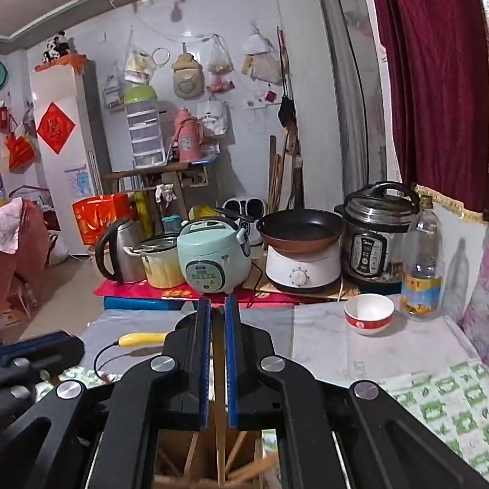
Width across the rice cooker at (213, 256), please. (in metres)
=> 0.210 metres
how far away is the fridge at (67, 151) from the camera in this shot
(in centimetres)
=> 218.4 centimetres
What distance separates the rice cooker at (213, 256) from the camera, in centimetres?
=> 82.6 centimetres
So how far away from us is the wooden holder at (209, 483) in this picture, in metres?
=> 0.226 metres
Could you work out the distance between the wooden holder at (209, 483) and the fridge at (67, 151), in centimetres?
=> 248.0 centimetres
